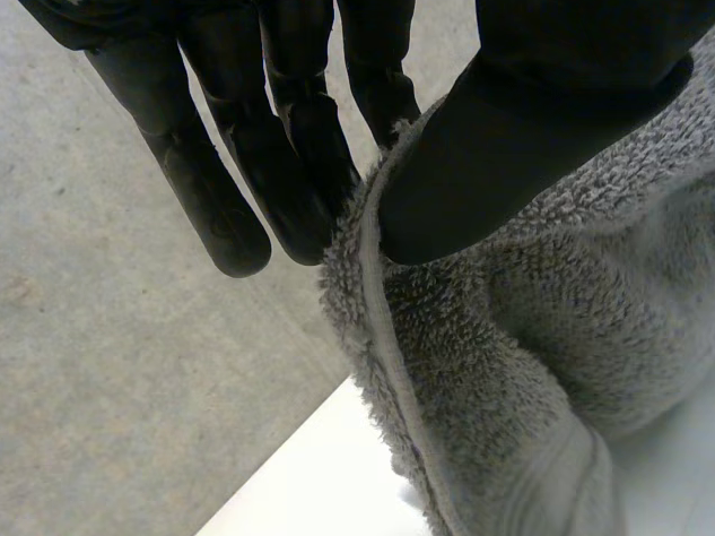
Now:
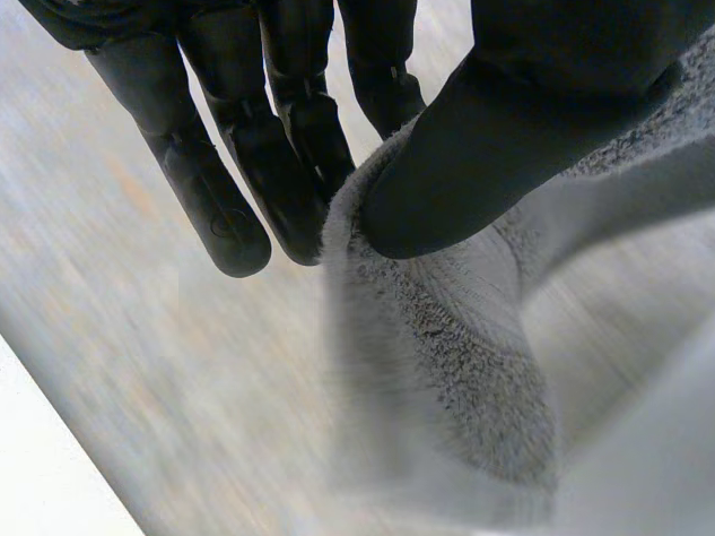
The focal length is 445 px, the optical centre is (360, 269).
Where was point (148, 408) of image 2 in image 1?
out of view
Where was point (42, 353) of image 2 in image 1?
out of view
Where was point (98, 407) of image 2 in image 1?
out of view
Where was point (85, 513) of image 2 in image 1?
out of view
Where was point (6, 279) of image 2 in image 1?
out of view
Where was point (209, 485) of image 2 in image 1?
out of view
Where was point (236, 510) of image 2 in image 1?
out of view
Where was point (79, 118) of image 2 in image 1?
out of view
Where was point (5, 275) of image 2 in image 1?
out of view
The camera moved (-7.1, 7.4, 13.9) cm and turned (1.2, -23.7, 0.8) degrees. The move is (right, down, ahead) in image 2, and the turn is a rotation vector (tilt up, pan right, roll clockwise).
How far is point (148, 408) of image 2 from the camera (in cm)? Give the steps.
Match in image 1: out of view, so can't triangulate
Depth by eye ≈ 52.4 cm
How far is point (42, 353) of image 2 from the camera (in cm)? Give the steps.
Match in image 1: out of view, so can't triangulate
Depth by eye ≈ 52.5 cm
